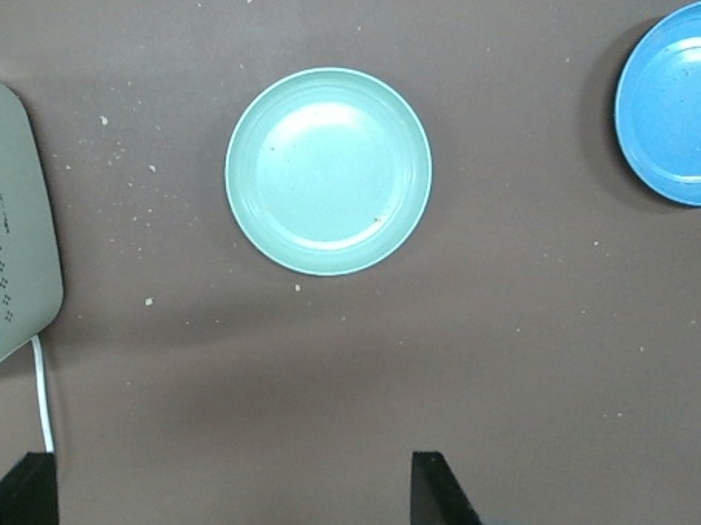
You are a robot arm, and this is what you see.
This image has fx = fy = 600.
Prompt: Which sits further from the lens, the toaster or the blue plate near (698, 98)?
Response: The blue plate

